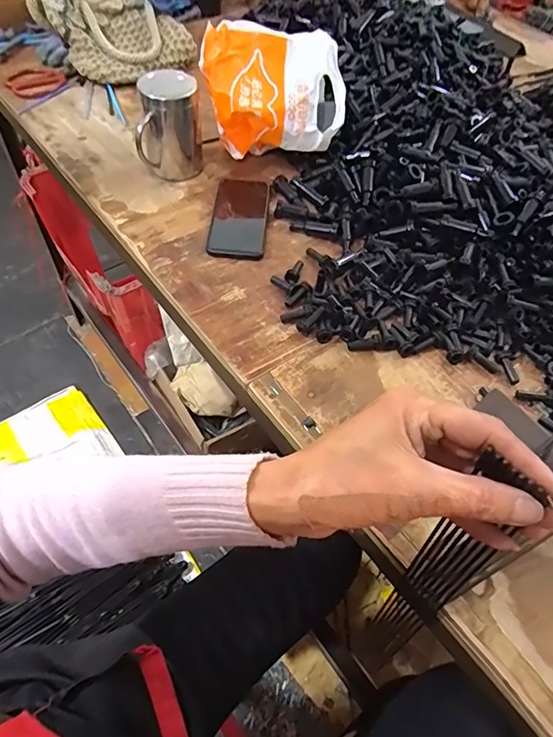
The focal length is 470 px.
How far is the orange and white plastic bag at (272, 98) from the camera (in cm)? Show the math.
Edge pixels: (207, 89), (345, 89)
Actual size ~ 20.1 cm
Size in pixels = 345 - 207 = 138 px
Depth = focal length * actual size / size in pixels = 470 * 20.1 / 138 = 68.5 cm
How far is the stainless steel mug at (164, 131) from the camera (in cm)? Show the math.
Edge pixels: (164, 68), (170, 181)
Actual size ~ 15.7 cm
Size in pixels = sqrt((170 - 164)**2 + (181 - 68)**2) = 113 px
Depth = focal length * actual size / size in pixels = 470 * 15.7 / 113 = 65.3 cm
